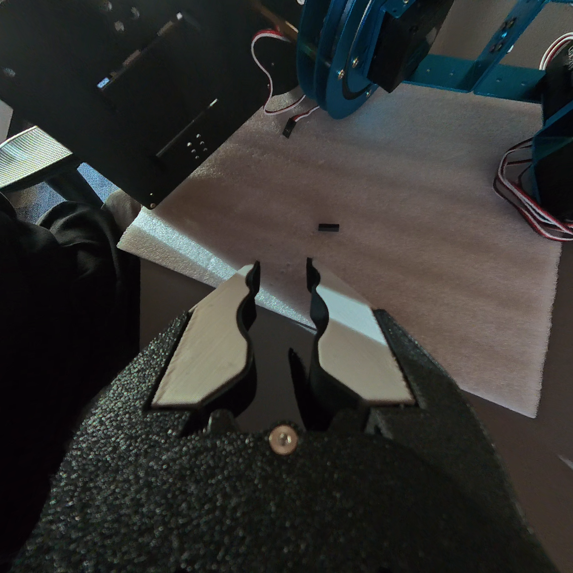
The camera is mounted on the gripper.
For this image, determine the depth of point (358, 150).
It's roughly 206 millimeters from the lens.

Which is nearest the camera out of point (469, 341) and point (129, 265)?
Point (469, 341) is closer to the camera.

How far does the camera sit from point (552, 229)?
Approximately 164 millimeters.

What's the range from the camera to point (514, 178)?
Depth: 179 millimeters.

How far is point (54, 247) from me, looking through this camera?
The depth is 288 millimeters.

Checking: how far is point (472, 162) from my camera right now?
The depth is 188 millimeters.

